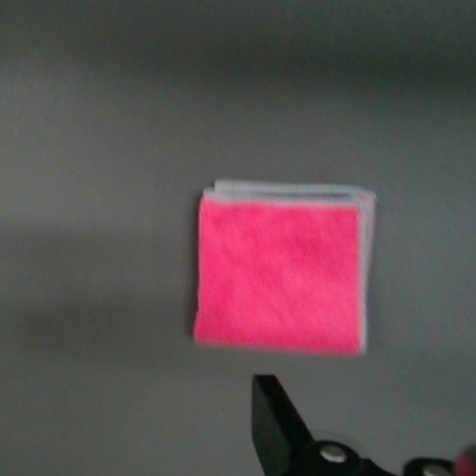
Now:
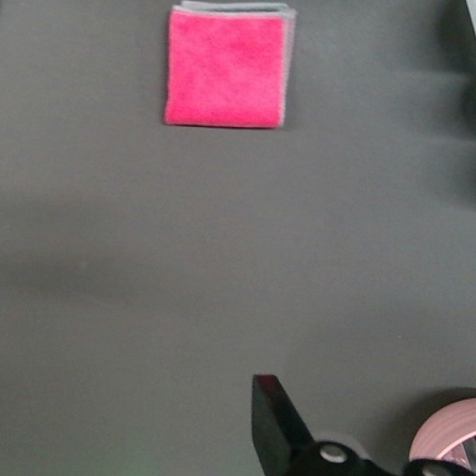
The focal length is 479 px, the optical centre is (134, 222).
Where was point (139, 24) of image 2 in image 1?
[158, 208]
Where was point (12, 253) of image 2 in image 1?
out of view
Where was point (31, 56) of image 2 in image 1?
[15, 244]
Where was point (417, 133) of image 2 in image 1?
out of view
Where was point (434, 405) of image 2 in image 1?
out of view
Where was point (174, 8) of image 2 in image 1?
[205, 194]
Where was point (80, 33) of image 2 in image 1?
[79, 218]
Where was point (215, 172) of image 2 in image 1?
hidden
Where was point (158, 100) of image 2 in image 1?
[184, 306]
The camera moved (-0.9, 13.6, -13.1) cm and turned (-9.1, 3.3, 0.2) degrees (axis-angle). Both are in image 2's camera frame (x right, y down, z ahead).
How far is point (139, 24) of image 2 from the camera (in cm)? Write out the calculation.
In image 1: (158, 208)
Lens distortion: small
Corrected for the turn = (158, 208) rotated by (9.1, -3.3, -0.2) degrees = (130, 131)
Parallax in y = 131 − 24 = 107 px
Pixels from centre = 131 − 222 = -91 px
Depth = (focal length × move down − pixels from centre × move ahead) / parallax = (479 × 13.6 − (-91) × (-13.1)) / 107 = (6514.4 − 1192.1) / 107 = 5322.3 / 107 = 49.7 cm
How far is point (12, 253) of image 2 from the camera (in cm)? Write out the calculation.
In image 1: out of view, so can't triangulate
Depth by eye ≈ 58.1 cm
